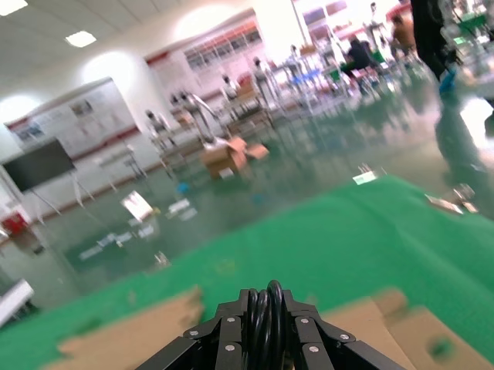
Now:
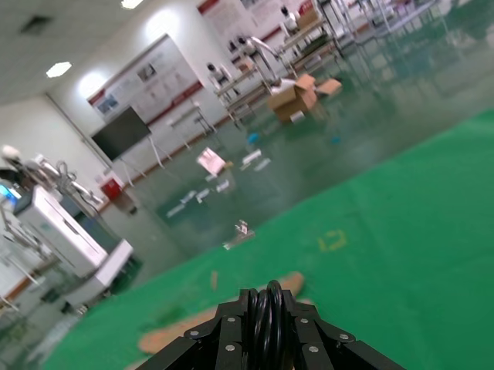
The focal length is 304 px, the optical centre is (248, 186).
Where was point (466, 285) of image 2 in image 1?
[294, 288]
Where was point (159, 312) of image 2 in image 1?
[77, 326]
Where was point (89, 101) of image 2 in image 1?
[9, 126]
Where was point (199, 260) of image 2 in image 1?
[120, 284]
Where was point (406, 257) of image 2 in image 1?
[269, 274]
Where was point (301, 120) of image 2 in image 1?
[230, 178]
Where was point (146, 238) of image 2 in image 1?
[50, 281]
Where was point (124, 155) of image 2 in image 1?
[39, 188]
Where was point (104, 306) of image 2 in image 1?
[12, 330]
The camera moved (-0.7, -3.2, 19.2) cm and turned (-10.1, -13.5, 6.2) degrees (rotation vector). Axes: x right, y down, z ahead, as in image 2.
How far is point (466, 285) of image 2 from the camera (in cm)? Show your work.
In image 1: (294, 288)
Lens distortion: small
With the camera's turn undone = (294, 288) rotated by (10.1, 13.5, -6.2) degrees = (376, 226)
Parallax in x = 376 − 466 = -90 px
Pixels from centre = 376 − 248 = 128 px
Depth = (focal length × move right − pixels from centre × move ahead) ÷ parallax = (304 × (-0.7) − 128 × 19.2) ÷ (-90) = (-212.8 − 2457.6) ÷ (-90) = -2670.4 ÷ (-90) = 29.7 cm
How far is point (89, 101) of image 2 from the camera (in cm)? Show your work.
In image 1: (9, 126)
Lens distortion: small
With the camera's turn undone = (9, 126) rotated by (10.1, 13.5, -6.2) degrees = (95, 101)
Parallax in x = 95 − 89 = 6 px, too small to triangulate
Estimated depth ≈ 774.9 cm
